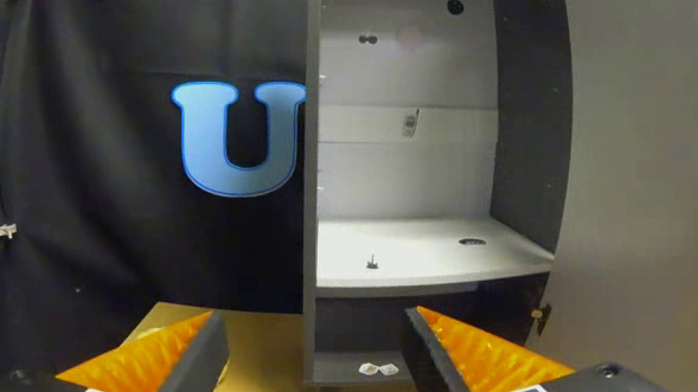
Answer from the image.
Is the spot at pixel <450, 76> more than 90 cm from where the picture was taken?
No

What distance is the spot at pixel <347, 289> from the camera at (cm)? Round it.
46 cm

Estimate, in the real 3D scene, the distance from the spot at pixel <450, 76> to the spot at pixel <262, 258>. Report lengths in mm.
656 mm

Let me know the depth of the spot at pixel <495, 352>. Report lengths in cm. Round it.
12 cm

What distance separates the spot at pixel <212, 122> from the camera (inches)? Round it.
33 in

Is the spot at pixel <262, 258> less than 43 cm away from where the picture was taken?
No

